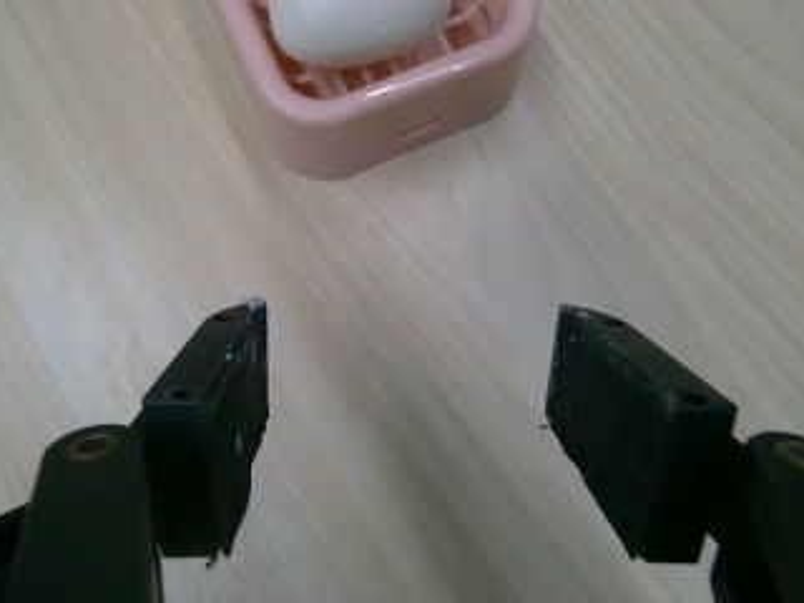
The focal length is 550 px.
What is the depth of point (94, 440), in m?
0.067
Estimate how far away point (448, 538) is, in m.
0.158
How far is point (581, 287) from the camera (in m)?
0.171
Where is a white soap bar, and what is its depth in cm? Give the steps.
Pixel: (332, 31)
Endpoints: (275, 33), (430, 33)
Apparent span = 430 - 275 = 155 px
Real span ≈ 4.2 cm
Depth = focal length · real span / apparent span = 550 · 4.2 / 155 = 14.9 cm
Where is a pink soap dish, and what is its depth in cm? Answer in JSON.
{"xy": [350, 116], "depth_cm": 14.9}
